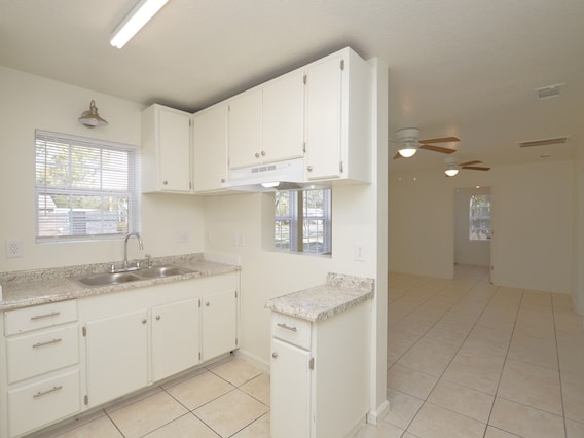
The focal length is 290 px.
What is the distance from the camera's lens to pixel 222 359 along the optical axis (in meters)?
2.97

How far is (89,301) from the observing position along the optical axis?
2085 millimetres

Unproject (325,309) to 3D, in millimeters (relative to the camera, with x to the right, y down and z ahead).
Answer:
(190, 511, 1633)

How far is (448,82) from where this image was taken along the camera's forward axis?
2.42 metres

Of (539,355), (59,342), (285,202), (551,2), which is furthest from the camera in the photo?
(285,202)

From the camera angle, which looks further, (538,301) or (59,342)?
(538,301)

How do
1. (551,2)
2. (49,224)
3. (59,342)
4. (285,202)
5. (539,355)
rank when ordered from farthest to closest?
1. (285,202)
2. (539,355)
3. (49,224)
4. (59,342)
5. (551,2)

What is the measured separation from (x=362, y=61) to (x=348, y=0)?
457mm

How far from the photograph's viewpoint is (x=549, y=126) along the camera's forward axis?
3.50 meters

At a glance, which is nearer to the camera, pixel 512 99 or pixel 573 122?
pixel 512 99

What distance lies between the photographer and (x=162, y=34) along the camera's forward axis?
1851 mm

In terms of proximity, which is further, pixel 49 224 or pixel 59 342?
pixel 49 224

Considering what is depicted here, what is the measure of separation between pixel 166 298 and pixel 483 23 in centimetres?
294

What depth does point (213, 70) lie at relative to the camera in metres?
2.32

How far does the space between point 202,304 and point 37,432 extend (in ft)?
4.24

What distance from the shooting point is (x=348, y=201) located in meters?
2.18

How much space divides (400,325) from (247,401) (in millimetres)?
2428

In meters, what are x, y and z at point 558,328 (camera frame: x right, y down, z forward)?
(3.51, 1.44, 3.77)

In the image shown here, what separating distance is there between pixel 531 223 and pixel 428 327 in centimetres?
378

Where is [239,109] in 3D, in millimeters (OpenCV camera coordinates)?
(-452, -940, 2505)

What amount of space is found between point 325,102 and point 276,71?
70 cm

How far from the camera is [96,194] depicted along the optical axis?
9.02 feet

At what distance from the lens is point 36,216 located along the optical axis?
2.41m
